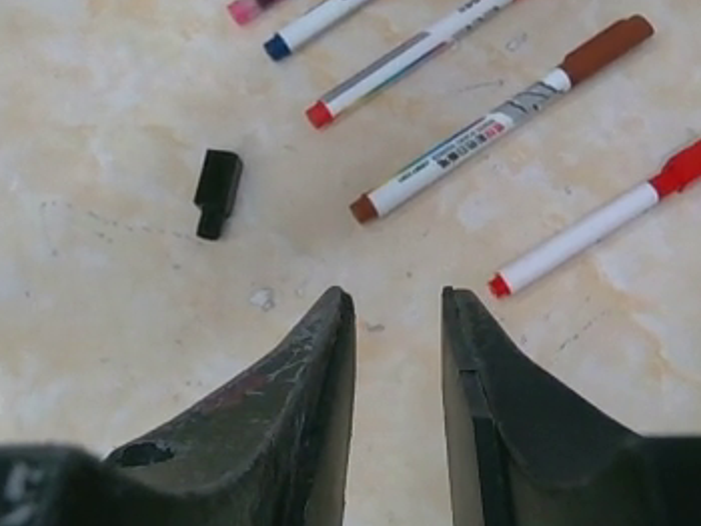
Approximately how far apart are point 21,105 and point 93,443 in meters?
0.143

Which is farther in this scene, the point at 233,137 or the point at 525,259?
the point at 233,137

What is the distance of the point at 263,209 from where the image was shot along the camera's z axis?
1.005ft

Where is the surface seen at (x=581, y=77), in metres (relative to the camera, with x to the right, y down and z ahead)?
(0.091, -0.073, 0.299)

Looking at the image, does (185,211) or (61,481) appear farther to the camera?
(185,211)

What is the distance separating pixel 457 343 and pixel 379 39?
0.754ft

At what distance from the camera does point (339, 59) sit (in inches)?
12.64

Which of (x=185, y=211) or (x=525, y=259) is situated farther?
(x=185, y=211)

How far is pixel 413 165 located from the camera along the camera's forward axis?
0.294 meters

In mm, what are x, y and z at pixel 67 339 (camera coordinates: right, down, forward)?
(-103, 27, 300)

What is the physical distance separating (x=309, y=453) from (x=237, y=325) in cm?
19.9

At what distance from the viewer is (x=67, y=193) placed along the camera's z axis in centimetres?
31.7

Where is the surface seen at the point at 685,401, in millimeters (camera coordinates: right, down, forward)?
(117, 48, 267)

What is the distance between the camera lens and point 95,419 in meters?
0.291

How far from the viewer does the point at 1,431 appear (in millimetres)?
294

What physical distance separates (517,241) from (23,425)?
0.623 feet

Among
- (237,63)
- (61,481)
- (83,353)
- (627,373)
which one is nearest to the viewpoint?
(61,481)

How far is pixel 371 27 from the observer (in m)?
0.324

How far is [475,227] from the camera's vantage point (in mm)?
294

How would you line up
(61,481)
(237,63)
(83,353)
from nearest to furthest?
(61,481)
(83,353)
(237,63)

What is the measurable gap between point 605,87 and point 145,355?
0.672ft

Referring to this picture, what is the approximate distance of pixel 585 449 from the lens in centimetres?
7.8

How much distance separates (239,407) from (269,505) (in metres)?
0.024
